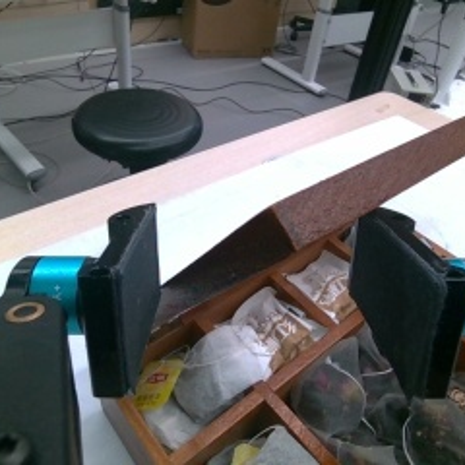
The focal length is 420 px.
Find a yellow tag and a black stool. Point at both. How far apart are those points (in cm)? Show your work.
Yellow tag: pixel (159, 376), depth: about 23.0 cm
Black stool: pixel (138, 124), depth: about 99.1 cm
Offset across the image: about 36.8 cm
Depth offset = 99.1 - 23.0 = 76.1 cm
Distance = sqrt(offset across the image^2 + depth offset^2) = sqrt(36.8^2 + 76.1^2) = 84.5 cm
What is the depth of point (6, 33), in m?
1.506
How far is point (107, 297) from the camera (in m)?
0.079
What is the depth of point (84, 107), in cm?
102.9
